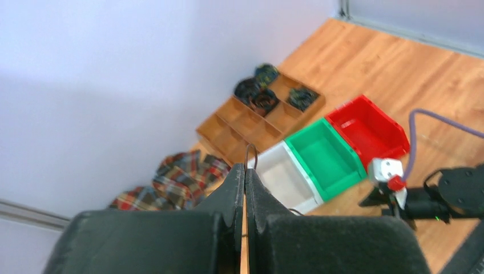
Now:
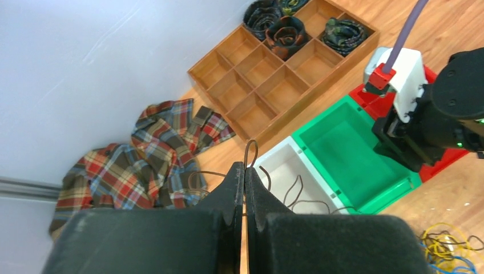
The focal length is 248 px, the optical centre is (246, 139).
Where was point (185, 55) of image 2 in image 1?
[194, 118]
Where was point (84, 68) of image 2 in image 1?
[128, 130]
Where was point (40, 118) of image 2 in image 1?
[93, 167]
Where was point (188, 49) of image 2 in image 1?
[196, 114]
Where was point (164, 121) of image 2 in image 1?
[178, 168]
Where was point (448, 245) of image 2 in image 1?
hidden
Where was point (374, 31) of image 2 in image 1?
[320, 95]
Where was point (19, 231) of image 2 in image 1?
hidden
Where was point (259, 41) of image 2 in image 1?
[246, 106]
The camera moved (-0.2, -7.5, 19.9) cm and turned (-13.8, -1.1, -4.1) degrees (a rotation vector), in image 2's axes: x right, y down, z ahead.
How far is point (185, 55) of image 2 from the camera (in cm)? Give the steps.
Match in image 1: (194, 118)
Lens distortion: small
With the camera's turn undone = (194, 118) rotated by (13.8, 1.1, 4.1) degrees = (200, 52)
Parallax in x = 200 - 185 = 15 px
Pixels from centre = 200 - 246 = -46 px
Depth = (focal length * move right - pixels from centre * move ahead) / parallax = (248 * (-0.2) - (-46) * 19.9) / 15 = (-49.6 - (-915.4)) / 15 = 865.8 / 15 = 57.7 cm
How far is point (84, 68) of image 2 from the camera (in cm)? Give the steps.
Match in image 1: (128, 130)
Lens distortion: small
With the camera's turn undone = (128, 130) rotated by (13.8, 1.1, 4.1) degrees = (132, 60)
Parallax in x = 132 - 84 = 48 px
Pixels from centre = 132 - 246 = -114 px
Depth = (focal length * move right - pixels from centre * move ahead) / parallax = (248 * (-0.2) - (-114) * 19.9) / 48 = (-49.6 - (-2268.6)) / 48 = 2219 / 48 = 46.2 cm
